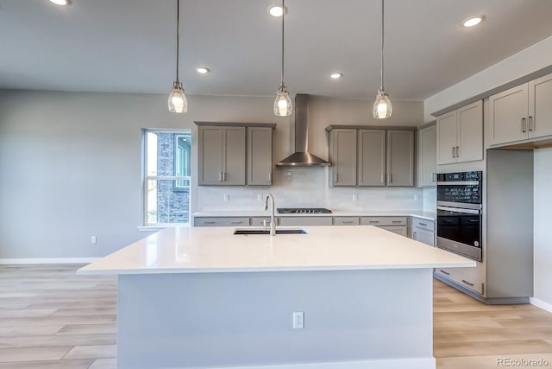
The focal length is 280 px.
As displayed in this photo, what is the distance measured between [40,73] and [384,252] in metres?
4.73

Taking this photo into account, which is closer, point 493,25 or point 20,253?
point 493,25

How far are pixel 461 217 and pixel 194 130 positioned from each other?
3.96 meters

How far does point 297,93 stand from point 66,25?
9.91 ft

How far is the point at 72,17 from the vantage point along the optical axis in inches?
99.0

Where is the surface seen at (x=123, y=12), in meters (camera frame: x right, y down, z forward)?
(-1.30, -1.47, 2.42)

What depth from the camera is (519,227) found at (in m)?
3.00

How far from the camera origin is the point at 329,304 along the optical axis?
73.8 inches

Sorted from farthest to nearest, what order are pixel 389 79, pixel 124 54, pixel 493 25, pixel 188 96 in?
1. pixel 188 96
2. pixel 389 79
3. pixel 124 54
4. pixel 493 25

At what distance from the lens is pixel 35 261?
446cm

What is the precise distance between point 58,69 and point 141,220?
2356mm

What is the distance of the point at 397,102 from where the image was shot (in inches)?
192

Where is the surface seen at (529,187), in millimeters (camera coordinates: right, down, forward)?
(2700, 37, 3012)

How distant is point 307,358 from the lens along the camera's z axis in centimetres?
187

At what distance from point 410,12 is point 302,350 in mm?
2785

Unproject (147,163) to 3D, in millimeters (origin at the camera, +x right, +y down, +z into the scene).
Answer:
(-2165, -350, 4773)

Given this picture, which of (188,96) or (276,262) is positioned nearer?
(276,262)

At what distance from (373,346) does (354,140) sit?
3207 millimetres

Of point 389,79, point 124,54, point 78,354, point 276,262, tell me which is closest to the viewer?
point 276,262

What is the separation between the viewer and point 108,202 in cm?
457

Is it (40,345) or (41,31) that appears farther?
(41,31)

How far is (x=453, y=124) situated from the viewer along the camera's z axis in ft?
11.4

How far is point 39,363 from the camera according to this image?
2025mm
